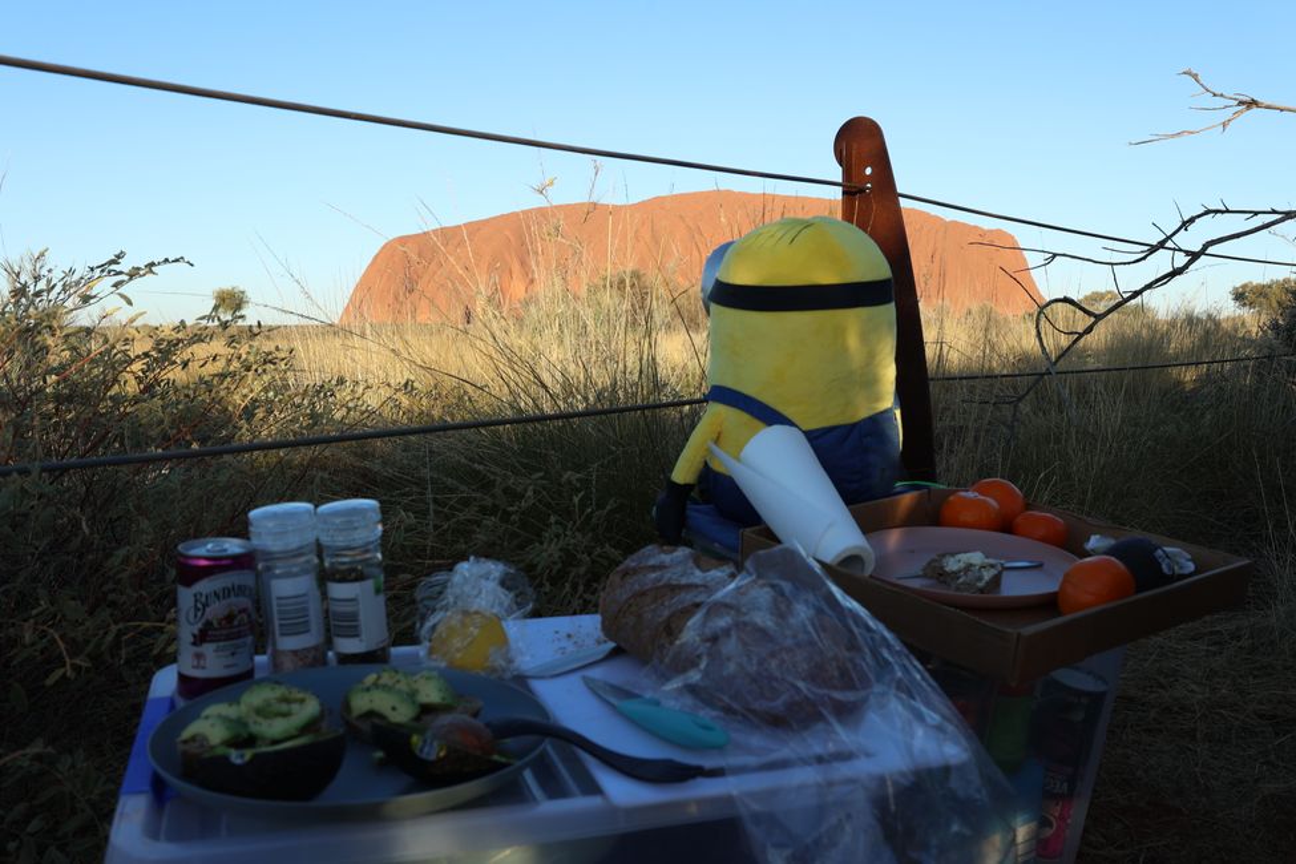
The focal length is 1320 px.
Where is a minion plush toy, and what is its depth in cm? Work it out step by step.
Pixel: (792, 371)
Opposite edges: (726, 549), (846, 222)
Size in pixels = √((846 - 726)² + (549 - 222)²) = 348 px
Actual size ≈ 37.5 cm
Distance from the camera = focal length × actual size / size in pixels = 1320 × 37.5 / 348 = 142.2 cm
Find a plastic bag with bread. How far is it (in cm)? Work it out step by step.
Pixel: (811, 706)
Opposite edges: (628, 558), (1002, 858)
Size in pixels = √((1002 - 628)² + (858 - 558)²) = 479 px
Actual size ≈ 33.8 cm
Distance from the camera = focal length × actual size / size in pixels = 1320 × 33.8 / 479 = 93.1 cm
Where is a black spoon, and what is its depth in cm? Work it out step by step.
Pixel: (481, 759)
Opposite edges: (375, 741), (721, 770)
Size in pixels = √((721 - 375)² + (770 - 741)²) = 347 px
Actual size ≈ 21.5 cm
Distance from the camera = focal length × actual size / size in pixels = 1320 × 21.5 / 347 = 81.8 cm
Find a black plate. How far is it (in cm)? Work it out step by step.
Pixel: (356, 766)
Opposite edges: (153, 766), (544, 742)
Size in pixels = √((544 - 153)² + (766 - 742)²) = 392 px
Actual size ≈ 24.7 cm
Distance from the camera = focal length × actual size / size in pixels = 1320 × 24.7 / 392 = 83.2 cm
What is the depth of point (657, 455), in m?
2.07
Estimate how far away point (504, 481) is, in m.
2.06
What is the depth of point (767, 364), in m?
1.41
